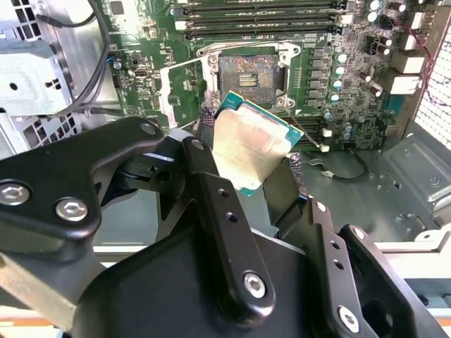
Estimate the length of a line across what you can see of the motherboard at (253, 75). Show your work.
True size ≈ 30.2 cm
Edge pixels: (113, 75), (421, 75)
Apparent size = 421 - 113 = 308 px
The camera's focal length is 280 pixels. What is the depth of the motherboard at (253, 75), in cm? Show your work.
Depth = focal length * true size / apparent size = 280 * 30.2 / 308 = 27.5 cm
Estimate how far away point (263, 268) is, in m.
0.067
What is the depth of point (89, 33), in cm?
28.3
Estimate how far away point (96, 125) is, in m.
0.348
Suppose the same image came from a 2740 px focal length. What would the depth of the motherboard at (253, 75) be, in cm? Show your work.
Depth = focal length * true size / apparent size = 2740 * 30.2 / 308 = 268.7 cm
